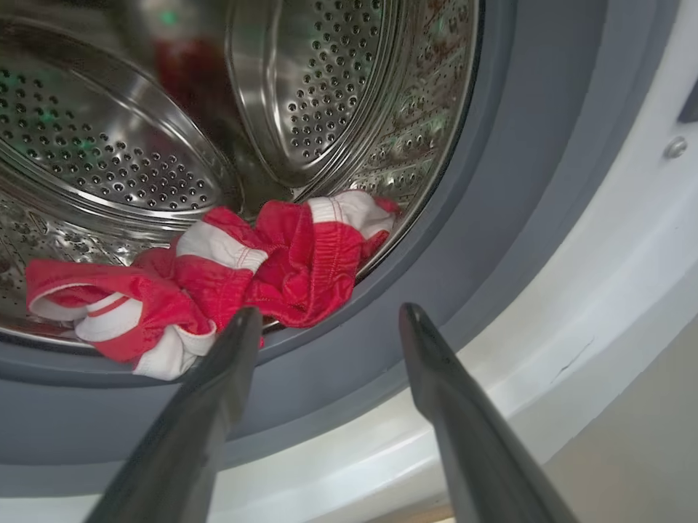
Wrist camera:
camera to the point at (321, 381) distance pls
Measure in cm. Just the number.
20.6

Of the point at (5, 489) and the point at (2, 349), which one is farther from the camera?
point at (2, 349)

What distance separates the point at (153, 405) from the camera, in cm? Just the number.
20.6

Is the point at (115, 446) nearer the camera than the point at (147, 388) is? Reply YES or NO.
YES

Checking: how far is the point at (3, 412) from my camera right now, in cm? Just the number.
16.9

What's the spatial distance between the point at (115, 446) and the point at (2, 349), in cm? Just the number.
8.6

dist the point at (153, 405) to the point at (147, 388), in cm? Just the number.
1.3

